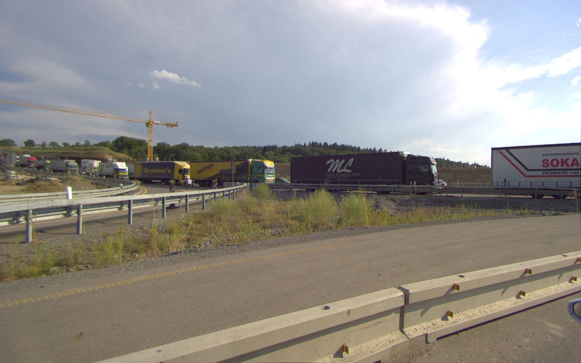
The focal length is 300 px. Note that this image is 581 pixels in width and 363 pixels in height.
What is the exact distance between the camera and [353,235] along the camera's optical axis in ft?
24.3

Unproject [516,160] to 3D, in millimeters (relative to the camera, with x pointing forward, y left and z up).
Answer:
(23844, -17889, 1773)

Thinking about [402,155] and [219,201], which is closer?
[219,201]

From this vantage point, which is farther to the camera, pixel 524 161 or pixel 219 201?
pixel 524 161

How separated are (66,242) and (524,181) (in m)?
29.0

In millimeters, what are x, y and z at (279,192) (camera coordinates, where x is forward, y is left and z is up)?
(31856, 1393, -862)

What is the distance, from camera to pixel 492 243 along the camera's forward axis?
6.81m

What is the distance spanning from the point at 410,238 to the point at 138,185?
4193 cm

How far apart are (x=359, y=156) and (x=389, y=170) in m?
3.48

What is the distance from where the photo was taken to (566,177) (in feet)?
72.5

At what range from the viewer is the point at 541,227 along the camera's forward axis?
29.9ft

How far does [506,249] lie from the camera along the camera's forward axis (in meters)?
6.26

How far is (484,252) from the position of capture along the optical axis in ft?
20.1

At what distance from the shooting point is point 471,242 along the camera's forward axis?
22.8ft

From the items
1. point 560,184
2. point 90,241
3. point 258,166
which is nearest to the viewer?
point 90,241

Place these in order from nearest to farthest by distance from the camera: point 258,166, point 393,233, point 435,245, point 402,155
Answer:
point 435,245, point 393,233, point 402,155, point 258,166

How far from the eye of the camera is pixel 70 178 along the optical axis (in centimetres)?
4572

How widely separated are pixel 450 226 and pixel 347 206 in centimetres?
469

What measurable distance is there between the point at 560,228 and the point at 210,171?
4273cm

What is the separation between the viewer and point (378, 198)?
2399 cm

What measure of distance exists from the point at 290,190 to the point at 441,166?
103ft

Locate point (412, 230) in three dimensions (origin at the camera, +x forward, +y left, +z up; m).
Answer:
(8.25, -3.33, -1.23)

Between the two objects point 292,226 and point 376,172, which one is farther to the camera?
point 376,172
